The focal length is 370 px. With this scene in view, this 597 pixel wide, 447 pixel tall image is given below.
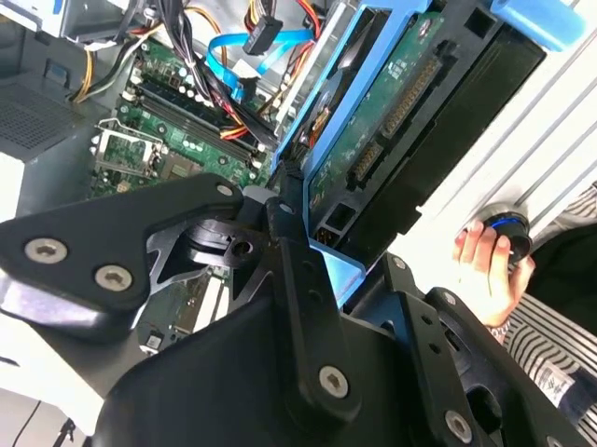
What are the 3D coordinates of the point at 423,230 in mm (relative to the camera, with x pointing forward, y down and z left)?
(493, 12, -170)

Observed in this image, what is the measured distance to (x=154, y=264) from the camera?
0.090 metres

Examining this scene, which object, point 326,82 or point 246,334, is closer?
point 246,334

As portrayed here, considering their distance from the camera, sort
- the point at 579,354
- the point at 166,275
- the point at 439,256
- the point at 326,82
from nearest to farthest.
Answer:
the point at 166,275 → the point at 326,82 → the point at 439,256 → the point at 579,354

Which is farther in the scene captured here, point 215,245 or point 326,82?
point 326,82

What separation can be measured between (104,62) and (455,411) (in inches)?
17.24

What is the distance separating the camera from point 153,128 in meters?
0.412

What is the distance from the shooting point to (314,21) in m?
0.285

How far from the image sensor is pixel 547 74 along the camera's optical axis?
0.389m

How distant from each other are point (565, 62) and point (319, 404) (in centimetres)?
47.0

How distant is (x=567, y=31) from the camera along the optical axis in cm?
8.5

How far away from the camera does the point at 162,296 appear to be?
44.9 centimetres

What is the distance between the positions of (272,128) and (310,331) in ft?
0.968

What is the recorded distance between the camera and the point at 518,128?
420 millimetres

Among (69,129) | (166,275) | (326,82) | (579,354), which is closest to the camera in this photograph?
(166,275)

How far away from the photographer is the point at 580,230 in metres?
0.712

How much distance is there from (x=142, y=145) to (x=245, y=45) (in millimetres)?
250

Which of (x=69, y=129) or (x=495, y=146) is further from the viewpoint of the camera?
(x=495, y=146)

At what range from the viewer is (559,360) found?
638 millimetres

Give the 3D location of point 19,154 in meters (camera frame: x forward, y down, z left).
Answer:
(0.289, -0.054, 0.219)

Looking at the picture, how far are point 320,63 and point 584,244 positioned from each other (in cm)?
71.0

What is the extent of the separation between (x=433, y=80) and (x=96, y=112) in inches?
15.59

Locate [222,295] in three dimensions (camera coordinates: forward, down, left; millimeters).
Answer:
(506, 101, 101)
